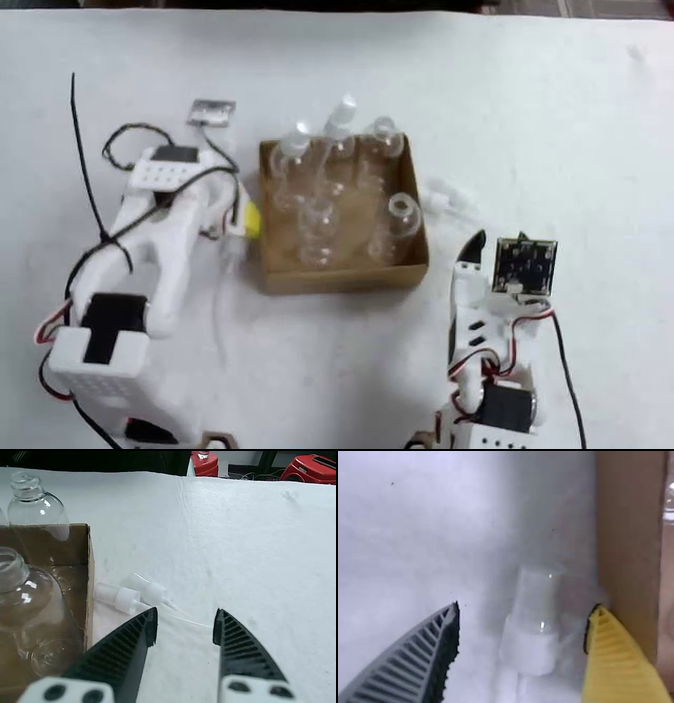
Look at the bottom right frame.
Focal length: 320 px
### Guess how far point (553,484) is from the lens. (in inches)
4.7in

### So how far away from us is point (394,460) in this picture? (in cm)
11.2cm

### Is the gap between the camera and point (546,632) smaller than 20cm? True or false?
True

